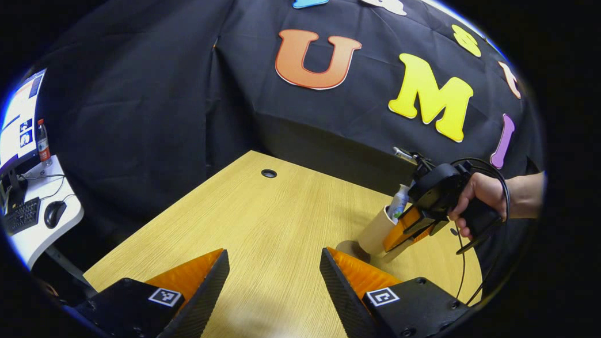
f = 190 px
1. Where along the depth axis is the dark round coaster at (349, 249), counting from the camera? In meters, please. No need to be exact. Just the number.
0.39
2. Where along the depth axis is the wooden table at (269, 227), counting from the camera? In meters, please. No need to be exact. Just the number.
0.39
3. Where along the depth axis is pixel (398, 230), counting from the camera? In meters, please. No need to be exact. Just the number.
0.28
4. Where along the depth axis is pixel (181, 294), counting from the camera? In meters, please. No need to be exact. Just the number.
0.06
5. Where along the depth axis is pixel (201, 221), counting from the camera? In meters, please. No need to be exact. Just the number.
0.33
